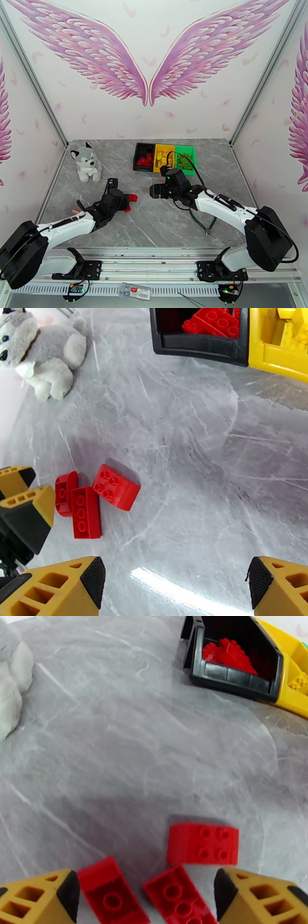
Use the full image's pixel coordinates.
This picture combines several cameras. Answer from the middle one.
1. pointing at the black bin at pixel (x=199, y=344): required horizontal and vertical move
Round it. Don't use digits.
right by three centimetres; up by eleven centimetres
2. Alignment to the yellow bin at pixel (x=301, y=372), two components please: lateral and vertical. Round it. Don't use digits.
right by eleven centimetres; up by nine centimetres
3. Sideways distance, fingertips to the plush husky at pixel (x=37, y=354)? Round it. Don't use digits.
left by twenty-four centimetres
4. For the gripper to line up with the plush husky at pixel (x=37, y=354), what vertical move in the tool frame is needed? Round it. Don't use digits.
up by thirteen centimetres
